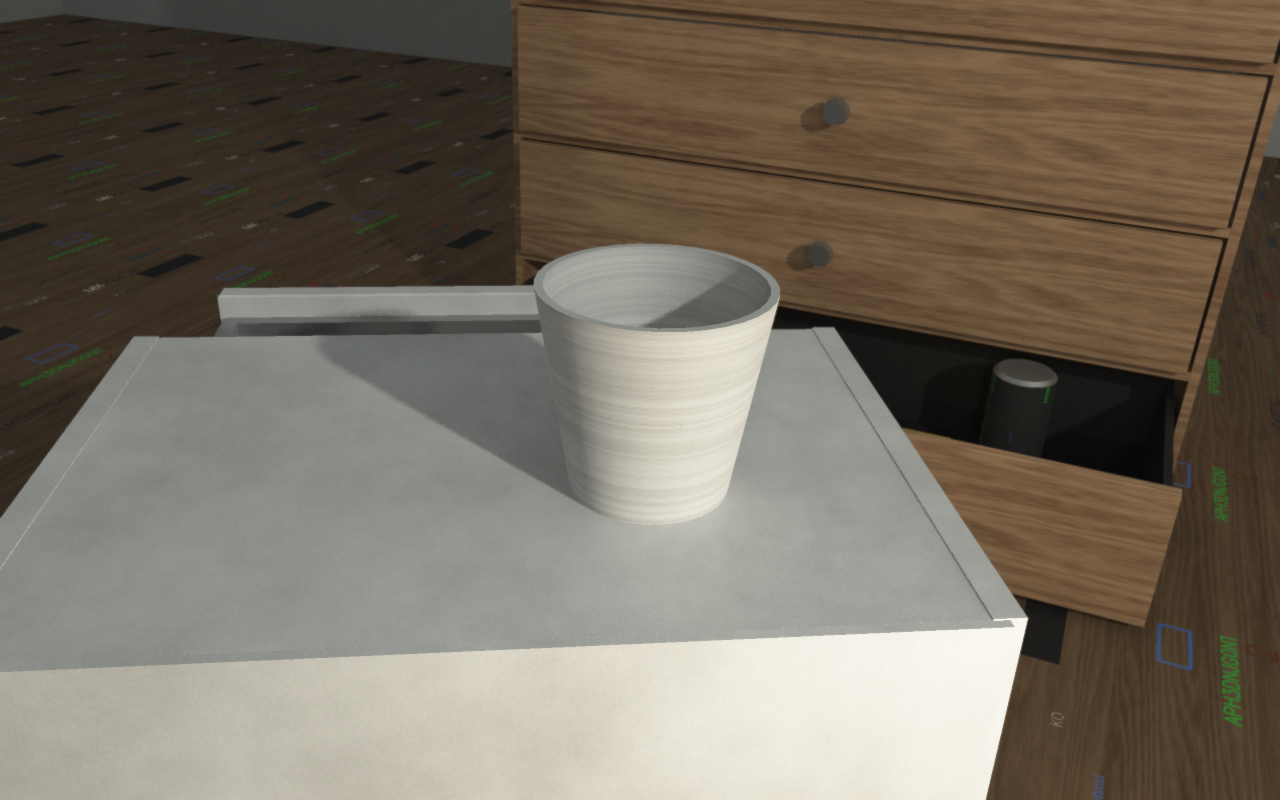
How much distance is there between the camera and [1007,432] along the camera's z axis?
3.908 feet

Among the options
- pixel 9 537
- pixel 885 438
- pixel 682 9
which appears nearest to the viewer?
pixel 9 537

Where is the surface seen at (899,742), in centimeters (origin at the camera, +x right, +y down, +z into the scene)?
(8.1, 10.7, 34.9)

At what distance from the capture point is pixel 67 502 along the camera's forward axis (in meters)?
0.377

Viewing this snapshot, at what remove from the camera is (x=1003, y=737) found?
88.6 centimetres

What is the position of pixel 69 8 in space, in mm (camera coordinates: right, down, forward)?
(-2022, -1388, 3968)

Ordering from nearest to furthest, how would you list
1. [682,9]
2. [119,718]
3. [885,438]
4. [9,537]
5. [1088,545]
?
[119,718] → [9,537] → [885,438] → [1088,545] → [682,9]

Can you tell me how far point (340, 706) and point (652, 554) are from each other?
10.6 centimetres

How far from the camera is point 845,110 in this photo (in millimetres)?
1126

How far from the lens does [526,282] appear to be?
4.613 feet

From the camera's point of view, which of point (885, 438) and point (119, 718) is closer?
point (119, 718)

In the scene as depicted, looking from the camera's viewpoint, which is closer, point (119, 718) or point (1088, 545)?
point (119, 718)

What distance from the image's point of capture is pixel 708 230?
127.1 centimetres

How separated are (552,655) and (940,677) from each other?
0.118m

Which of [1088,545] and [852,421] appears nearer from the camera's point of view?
[852,421]

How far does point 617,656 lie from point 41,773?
167mm

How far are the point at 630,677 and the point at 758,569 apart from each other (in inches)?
2.24

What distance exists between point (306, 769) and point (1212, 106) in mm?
1000

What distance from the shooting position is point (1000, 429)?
1195 millimetres

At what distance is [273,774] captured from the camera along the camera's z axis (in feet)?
1.075

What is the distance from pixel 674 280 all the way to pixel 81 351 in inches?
51.31

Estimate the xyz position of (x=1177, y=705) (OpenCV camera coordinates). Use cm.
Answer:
(44.5, 25.3, 92.6)

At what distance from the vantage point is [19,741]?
312 mm
